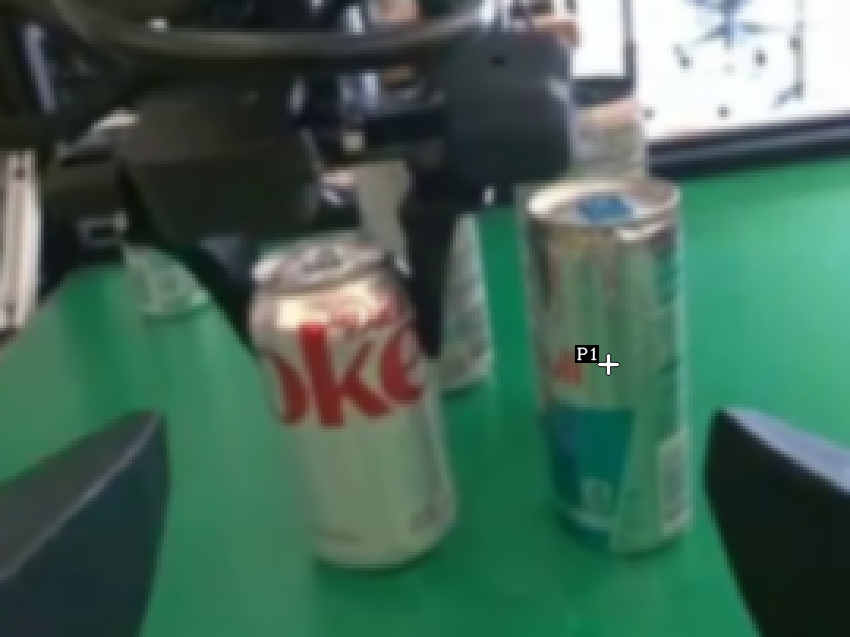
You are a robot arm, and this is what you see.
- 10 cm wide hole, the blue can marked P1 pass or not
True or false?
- True
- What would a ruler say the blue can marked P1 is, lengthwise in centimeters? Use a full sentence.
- The estimate for the length of the blue can marked P1 is 14.5 cm.
